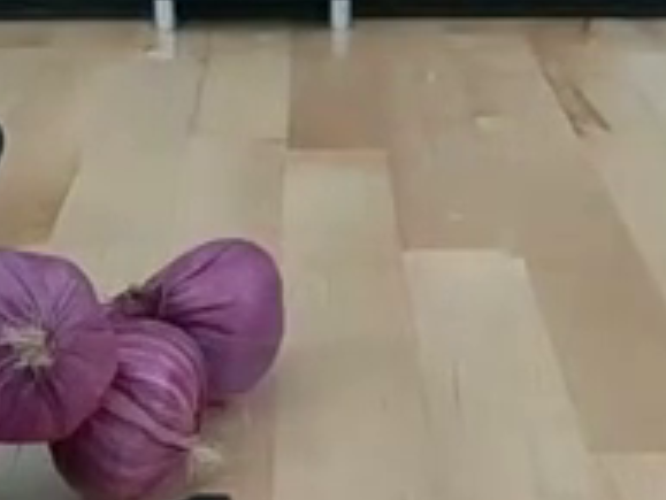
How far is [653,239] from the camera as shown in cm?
45.7

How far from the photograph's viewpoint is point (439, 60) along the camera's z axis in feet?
2.164

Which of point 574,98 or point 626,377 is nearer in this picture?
point 626,377

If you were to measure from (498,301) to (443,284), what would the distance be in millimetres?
24

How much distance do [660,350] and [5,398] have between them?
0.223m

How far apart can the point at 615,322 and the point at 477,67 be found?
0.281m

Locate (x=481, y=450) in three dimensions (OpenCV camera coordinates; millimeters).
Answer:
(45, 61, 334)

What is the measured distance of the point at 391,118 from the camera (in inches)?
22.70

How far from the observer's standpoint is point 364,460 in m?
0.331

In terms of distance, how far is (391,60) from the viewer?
660mm

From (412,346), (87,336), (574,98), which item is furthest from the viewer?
(574,98)

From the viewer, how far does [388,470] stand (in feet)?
1.070

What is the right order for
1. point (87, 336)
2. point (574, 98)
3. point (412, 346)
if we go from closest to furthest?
point (87, 336) < point (412, 346) < point (574, 98)

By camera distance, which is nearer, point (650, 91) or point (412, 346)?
point (412, 346)

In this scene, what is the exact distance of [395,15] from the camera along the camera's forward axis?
731mm

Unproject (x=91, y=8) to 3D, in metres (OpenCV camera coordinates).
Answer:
(-0.153, -0.151, 0.732)

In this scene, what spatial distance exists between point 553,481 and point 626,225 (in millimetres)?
174

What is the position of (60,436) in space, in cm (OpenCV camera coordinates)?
(-6.9, 4.8, 28.3)

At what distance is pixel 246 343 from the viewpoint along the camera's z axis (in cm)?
34.7

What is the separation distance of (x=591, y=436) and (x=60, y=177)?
28.2cm

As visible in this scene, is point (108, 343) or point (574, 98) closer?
point (108, 343)

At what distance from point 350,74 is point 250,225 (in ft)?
0.634

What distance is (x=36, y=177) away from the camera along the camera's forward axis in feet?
1.687
